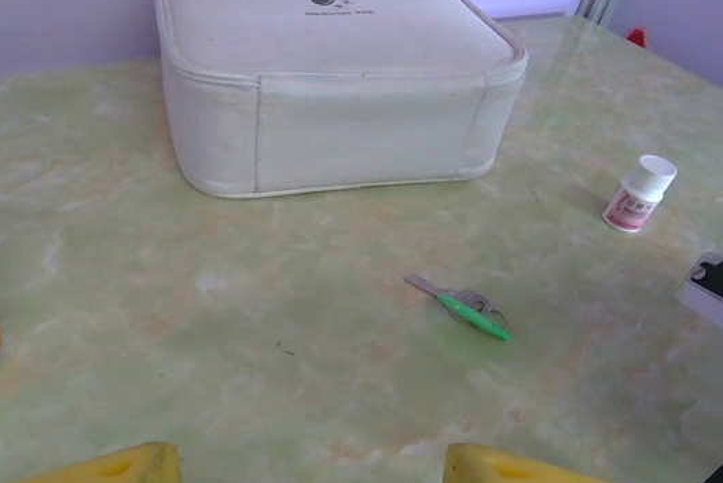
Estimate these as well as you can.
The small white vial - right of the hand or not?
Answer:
yes
